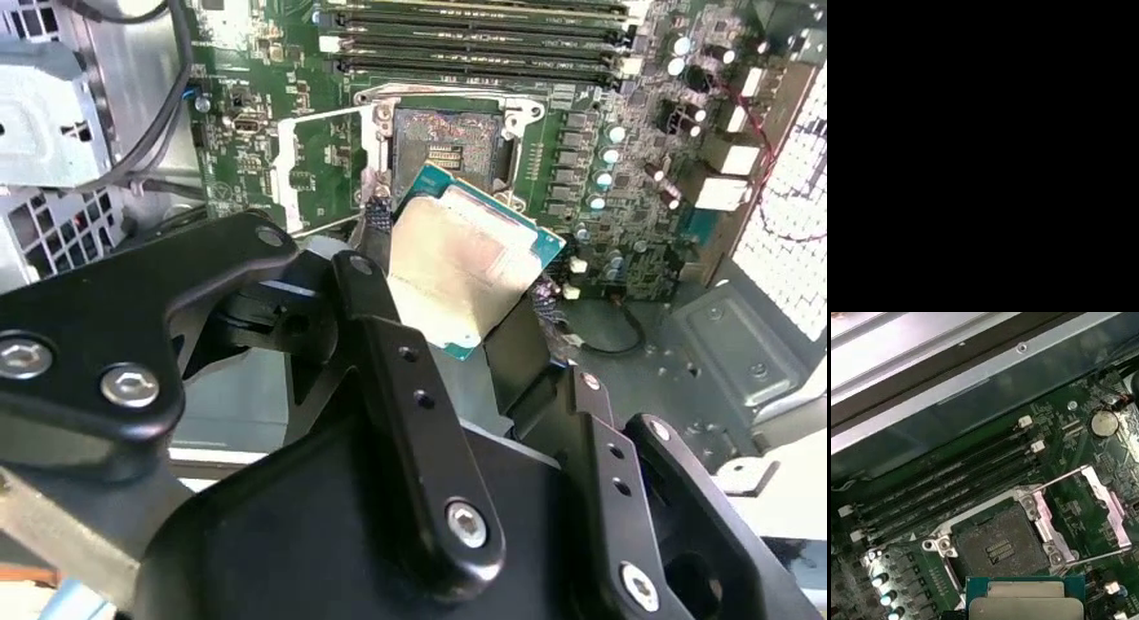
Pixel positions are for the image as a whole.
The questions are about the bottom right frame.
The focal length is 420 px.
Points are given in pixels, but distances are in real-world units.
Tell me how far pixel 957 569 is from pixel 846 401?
0.177 meters

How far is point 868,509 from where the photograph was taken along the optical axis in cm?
31.9

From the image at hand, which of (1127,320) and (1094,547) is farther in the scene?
(1094,547)

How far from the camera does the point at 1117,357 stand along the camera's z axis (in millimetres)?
325

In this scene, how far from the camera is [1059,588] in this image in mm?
159

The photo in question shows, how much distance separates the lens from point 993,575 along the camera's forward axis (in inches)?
12.21

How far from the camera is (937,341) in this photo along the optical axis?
1.148 ft

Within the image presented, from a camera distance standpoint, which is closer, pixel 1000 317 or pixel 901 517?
pixel 901 517

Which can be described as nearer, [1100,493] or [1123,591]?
[1100,493]

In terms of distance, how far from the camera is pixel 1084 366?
297 mm

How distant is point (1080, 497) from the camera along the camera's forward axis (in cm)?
31.5

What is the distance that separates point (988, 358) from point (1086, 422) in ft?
0.540

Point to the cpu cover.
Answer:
(1109,510)

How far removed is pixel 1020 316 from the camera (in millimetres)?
173

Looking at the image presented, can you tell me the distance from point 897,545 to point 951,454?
8.0 centimetres

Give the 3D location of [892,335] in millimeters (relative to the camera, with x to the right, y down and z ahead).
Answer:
(-78, -110, 353)

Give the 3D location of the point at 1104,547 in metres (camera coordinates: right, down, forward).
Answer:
(0.090, 0.062, 0.311)

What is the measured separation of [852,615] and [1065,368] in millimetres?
238
